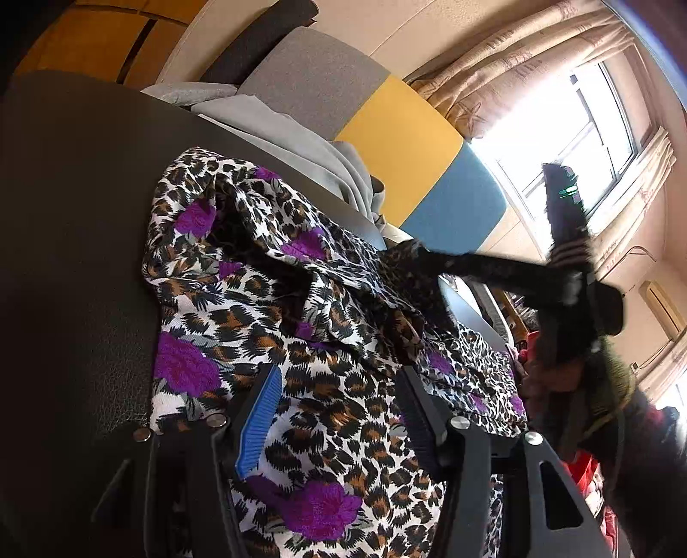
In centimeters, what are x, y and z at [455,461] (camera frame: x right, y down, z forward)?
(3.4, 4.8, 6.2)

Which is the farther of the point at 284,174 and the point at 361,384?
the point at 284,174

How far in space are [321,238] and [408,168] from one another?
779mm

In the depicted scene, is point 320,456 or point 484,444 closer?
point 484,444

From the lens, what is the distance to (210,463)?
0.054 metres

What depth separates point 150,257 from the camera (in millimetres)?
100

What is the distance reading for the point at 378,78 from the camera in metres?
0.653

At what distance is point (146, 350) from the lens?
9.2 cm

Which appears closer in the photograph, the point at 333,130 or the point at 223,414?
the point at 223,414

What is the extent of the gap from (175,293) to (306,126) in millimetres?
811

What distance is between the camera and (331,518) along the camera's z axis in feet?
0.274

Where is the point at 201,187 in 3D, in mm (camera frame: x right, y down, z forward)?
(-94, -76, 153)

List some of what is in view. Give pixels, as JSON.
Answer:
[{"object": "black leather seat", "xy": [77, 215]}]

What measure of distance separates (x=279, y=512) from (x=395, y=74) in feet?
4.132

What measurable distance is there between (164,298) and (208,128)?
299 millimetres

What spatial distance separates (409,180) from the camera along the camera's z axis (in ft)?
2.736

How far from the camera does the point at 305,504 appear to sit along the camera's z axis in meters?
0.083

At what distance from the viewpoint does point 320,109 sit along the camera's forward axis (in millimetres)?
686
